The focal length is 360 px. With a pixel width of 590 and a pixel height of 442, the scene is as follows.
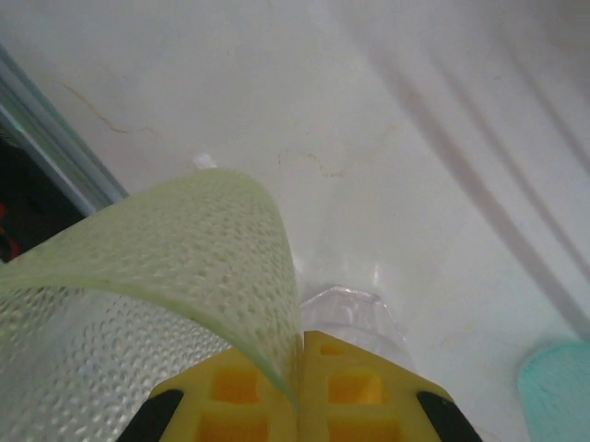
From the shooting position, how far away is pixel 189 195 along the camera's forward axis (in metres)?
0.095

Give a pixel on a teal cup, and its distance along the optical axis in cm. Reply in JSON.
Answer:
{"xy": [558, 386], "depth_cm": 17.0}

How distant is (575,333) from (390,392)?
0.189 metres

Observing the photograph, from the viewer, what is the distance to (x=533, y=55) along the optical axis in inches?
6.43

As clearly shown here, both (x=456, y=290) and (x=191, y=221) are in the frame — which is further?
(x=456, y=290)

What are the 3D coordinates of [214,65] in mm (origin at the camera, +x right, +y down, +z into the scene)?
(-42, -83, 193)

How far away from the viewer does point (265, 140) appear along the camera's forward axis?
198 millimetres

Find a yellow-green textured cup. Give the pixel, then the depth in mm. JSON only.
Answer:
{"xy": [184, 267], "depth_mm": 65}

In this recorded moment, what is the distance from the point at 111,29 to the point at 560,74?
0.228 m

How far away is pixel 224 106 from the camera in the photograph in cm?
19.7

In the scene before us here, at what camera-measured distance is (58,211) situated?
0.768 feet

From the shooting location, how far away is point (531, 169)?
0.176 metres

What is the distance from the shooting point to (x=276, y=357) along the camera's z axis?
0.221 ft

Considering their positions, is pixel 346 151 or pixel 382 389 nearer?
pixel 382 389

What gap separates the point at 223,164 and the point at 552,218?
6.86 inches

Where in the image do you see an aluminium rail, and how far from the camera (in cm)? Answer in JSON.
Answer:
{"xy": [54, 147], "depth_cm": 22.4}

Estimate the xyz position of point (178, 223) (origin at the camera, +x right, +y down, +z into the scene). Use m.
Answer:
(-0.025, 0.001, 0.079)

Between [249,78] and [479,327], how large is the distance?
186 millimetres

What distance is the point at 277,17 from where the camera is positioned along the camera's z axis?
0.180 meters

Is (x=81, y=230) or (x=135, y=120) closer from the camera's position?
(x=81, y=230)

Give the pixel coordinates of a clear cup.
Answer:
(354, 313)
